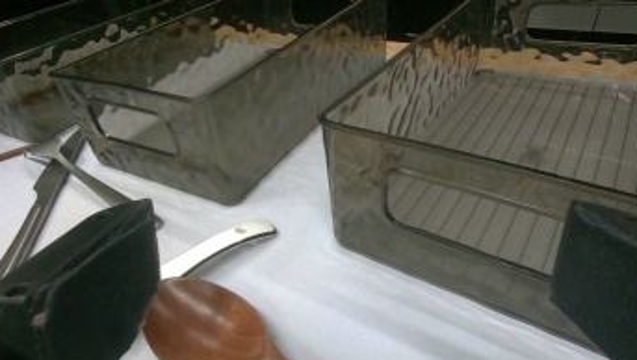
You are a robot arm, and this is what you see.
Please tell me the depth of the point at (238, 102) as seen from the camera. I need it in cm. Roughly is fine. approx. 24 centimeters
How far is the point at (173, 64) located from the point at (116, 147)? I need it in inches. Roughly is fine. approx. 5 inches
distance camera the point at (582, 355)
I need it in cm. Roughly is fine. approx. 16 centimeters
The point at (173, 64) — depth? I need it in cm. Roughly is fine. approx. 37 centimeters
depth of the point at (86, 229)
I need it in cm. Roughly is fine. approx. 7 centimeters
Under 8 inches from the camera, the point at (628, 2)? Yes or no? no
